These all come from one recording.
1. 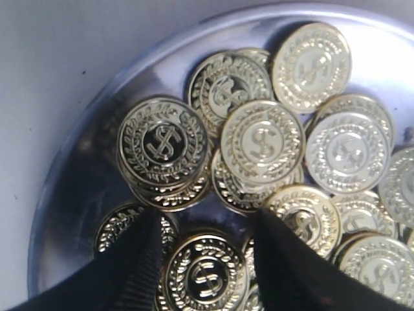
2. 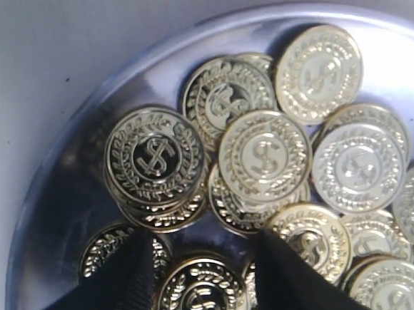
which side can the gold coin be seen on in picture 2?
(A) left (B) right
B
